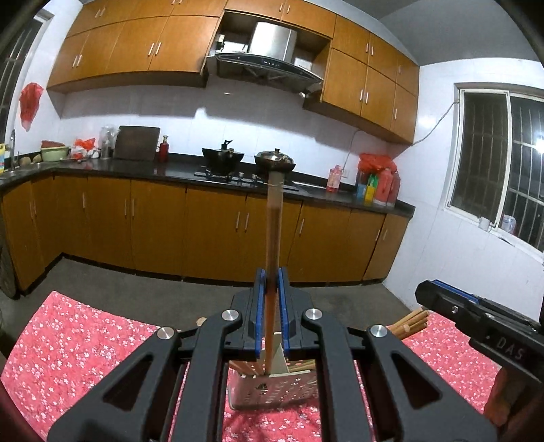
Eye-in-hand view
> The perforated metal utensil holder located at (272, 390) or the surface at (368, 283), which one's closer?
The perforated metal utensil holder located at (272, 390).
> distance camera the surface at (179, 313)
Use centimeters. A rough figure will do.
112 cm.
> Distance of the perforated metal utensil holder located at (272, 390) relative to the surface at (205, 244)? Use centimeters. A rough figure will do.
122 cm.
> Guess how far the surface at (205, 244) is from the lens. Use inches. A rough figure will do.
53 in.
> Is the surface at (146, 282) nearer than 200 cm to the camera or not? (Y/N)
Y.
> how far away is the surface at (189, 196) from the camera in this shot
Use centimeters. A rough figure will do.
121 cm.
